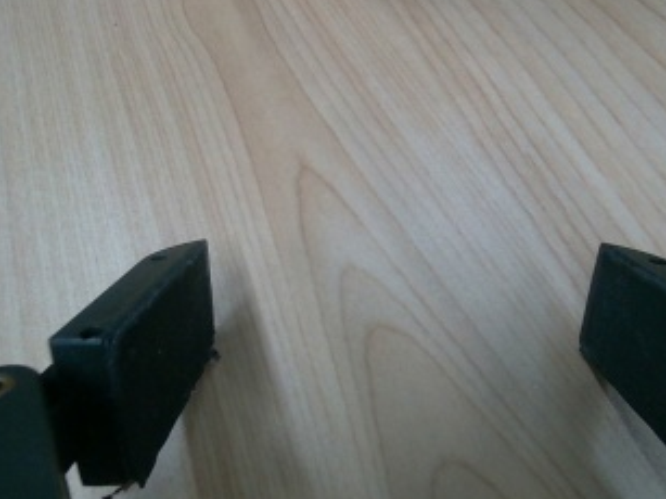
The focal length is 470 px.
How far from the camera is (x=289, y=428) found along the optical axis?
9.6 centimetres

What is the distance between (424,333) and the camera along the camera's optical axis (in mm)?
104

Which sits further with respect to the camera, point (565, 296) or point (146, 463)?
point (565, 296)

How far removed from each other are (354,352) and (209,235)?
4.6 cm

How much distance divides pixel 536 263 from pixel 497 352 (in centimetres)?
2.4

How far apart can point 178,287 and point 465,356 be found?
6.1 cm

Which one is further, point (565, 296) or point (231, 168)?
point (231, 168)

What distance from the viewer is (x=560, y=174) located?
0.121 metres

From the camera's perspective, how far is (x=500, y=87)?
0.442 ft

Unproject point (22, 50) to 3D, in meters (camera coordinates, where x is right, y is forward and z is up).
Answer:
(-0.098, 0.152, 0.063)

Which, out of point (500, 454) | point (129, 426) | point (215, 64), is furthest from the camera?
point (215, 64)

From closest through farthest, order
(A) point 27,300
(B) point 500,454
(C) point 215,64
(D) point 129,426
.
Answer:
(D) point 129,426 < (B) point 500,454 < (A) point 27,300 < (C) point 215,64

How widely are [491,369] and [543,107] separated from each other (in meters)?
0.078

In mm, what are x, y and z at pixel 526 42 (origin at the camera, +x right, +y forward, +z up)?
(60, 143, 64)

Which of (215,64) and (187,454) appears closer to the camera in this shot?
(187,454)

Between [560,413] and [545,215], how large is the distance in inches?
1.86

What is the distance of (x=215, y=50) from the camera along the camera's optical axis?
0.148 metres

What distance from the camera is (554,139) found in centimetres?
12.6

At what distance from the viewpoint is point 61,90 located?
0.469 feet

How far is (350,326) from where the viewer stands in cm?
10.5

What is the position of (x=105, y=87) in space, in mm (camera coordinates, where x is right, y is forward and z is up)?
(-68, 142, 48)

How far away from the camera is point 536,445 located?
0.092 meters

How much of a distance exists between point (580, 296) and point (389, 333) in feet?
0.148
